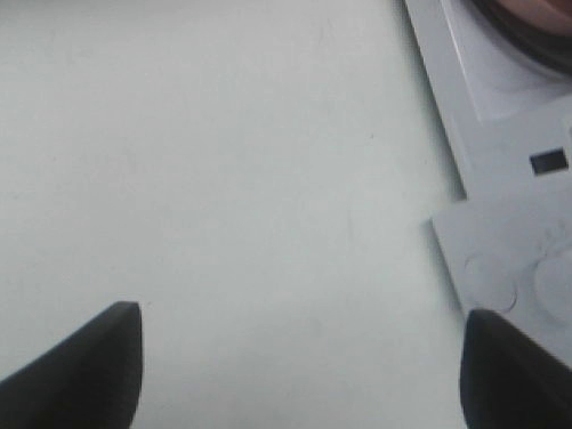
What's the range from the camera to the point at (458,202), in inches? 13.0 inches from the camera.
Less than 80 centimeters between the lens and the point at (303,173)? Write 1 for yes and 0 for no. 1
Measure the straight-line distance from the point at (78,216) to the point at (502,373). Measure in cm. Just about 21.7 centimeters.
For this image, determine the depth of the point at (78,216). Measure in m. The depth is 0.272 meters.
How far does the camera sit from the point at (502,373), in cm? Estimated at 10.6 centimeters.
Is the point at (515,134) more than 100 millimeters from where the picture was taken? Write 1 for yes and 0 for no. 1
